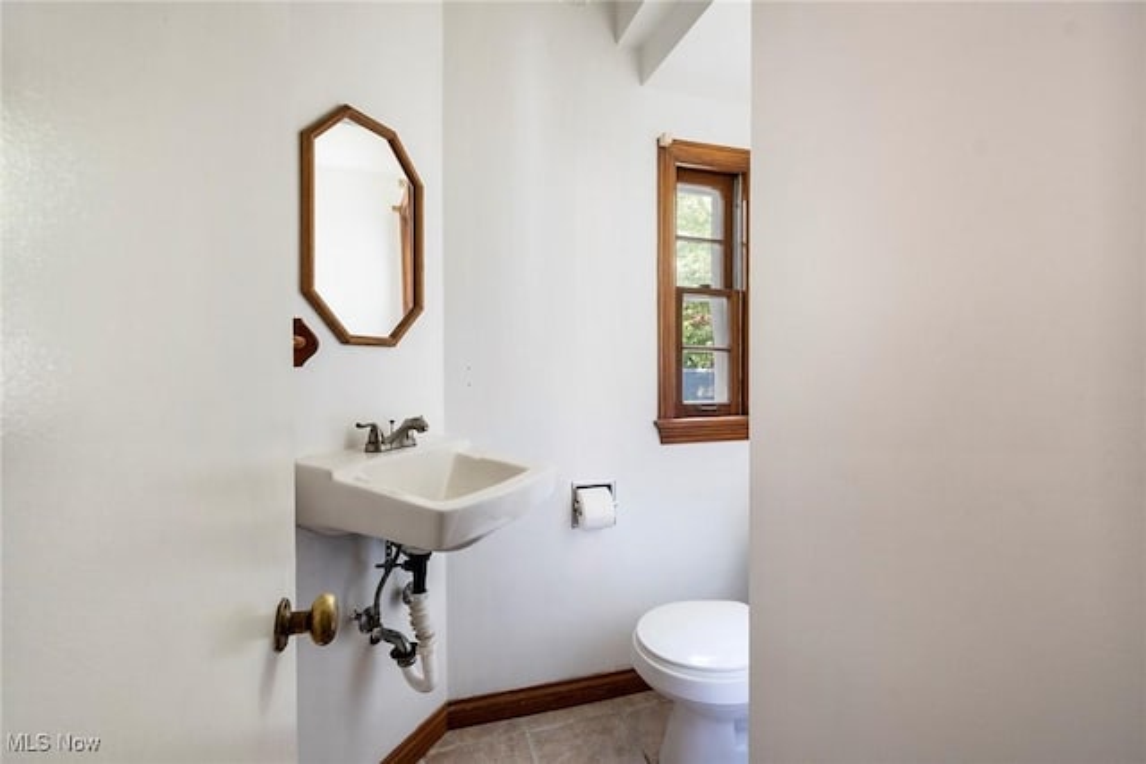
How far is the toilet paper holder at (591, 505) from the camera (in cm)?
179.3
